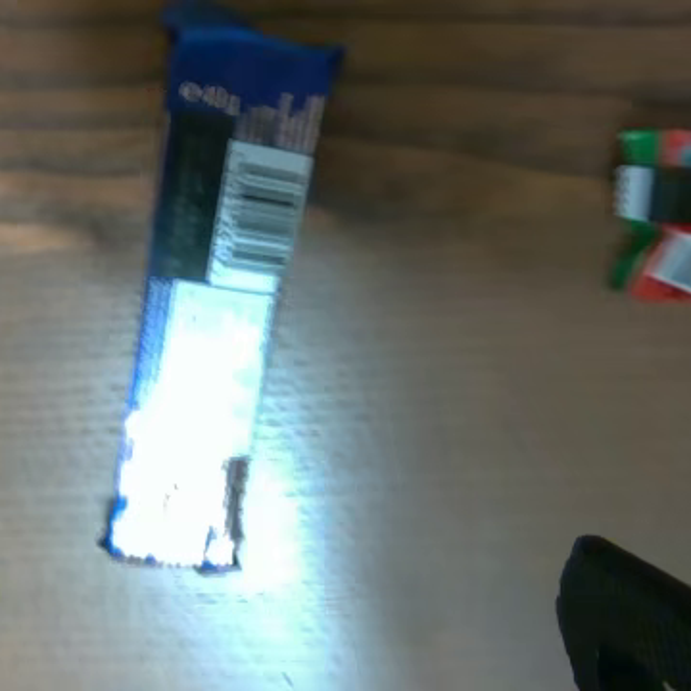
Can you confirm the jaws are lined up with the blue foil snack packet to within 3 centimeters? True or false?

False

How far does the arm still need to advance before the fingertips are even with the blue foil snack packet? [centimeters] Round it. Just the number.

7

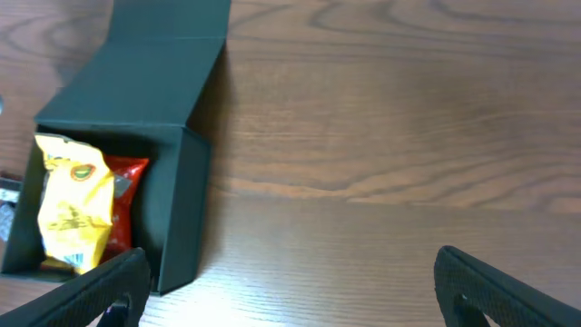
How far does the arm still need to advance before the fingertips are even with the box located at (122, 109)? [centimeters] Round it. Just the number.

27

